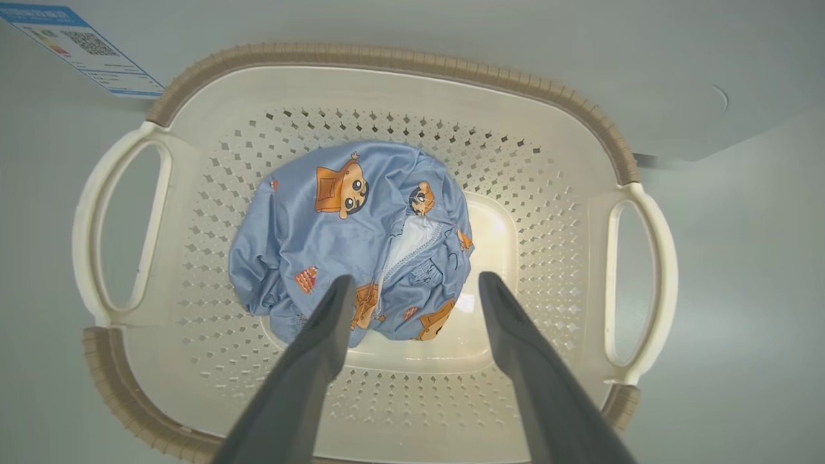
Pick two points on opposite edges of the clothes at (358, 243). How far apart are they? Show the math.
Real size ≈ 20.6 cm
Endpoints: (228, 257), (472, 232)
Apparent size = √((472 − 228)² + (257 − 232)²) = 245 px
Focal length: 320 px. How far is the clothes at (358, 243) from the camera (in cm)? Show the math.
Distance = focal length × real size ÷ apparent size = 320 × 20.6 ÷ 245 = 26.9 cm
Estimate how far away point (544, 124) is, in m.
0.202
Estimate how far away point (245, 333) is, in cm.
24.4
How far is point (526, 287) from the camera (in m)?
0.283
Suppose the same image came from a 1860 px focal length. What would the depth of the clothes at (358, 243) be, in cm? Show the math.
Distance = focal length × real size ÷ apparent size = 1860 × 20.6 ÷ 245 = 156.4 cm
